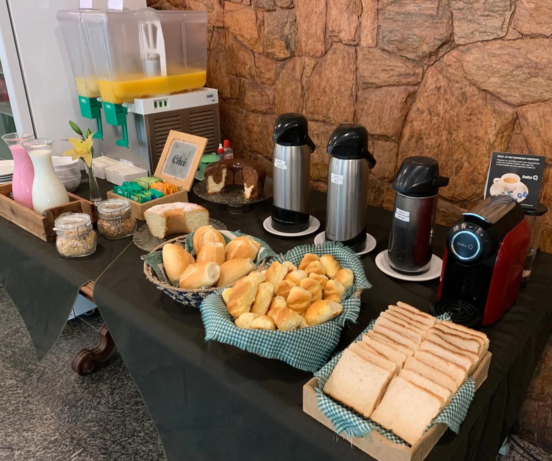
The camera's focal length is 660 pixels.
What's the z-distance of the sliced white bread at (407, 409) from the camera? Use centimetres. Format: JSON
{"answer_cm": 120}
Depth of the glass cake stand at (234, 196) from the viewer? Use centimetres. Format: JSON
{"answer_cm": 208}
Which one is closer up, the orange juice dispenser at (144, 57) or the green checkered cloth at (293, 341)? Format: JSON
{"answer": "green checkered cloth"}
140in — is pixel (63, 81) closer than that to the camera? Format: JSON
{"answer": true}
